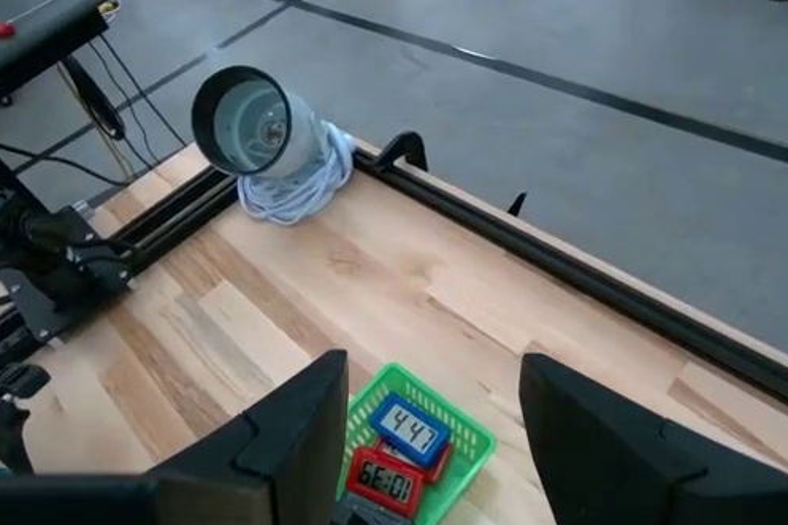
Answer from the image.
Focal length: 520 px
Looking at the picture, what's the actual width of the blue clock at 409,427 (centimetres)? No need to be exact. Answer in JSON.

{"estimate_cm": 4}

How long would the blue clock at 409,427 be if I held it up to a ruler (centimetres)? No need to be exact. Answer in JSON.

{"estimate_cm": 6}

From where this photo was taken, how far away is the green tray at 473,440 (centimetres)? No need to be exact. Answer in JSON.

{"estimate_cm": 40}

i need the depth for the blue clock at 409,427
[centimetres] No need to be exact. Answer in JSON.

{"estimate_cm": 43}

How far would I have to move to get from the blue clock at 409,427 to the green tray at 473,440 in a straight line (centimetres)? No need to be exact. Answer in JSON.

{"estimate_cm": 6}

